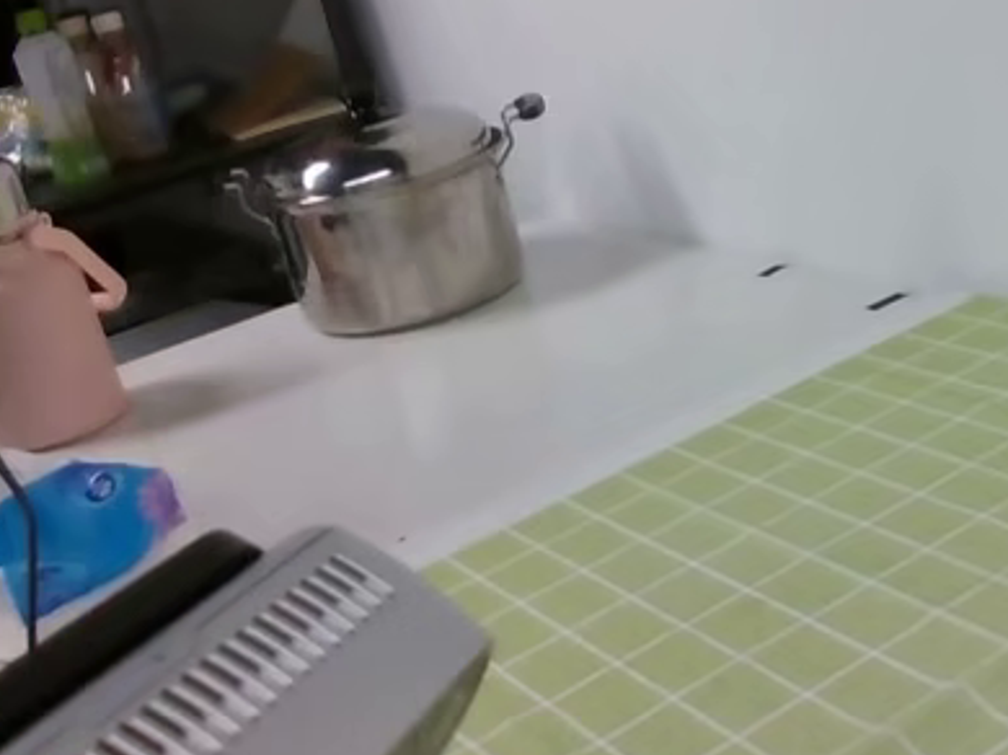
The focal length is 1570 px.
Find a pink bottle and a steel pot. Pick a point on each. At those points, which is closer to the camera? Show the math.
Pink bottle: at (19, 306), depth ≈ 118.8 cm
Steel pot: at (394, 226), depth ≈ 131.6 cm
Compare the depths: 118.8 < 131.6
Closer to the camera: pink bottle
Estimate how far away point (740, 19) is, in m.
1.25
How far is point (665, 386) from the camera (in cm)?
108.8
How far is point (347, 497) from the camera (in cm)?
100.5
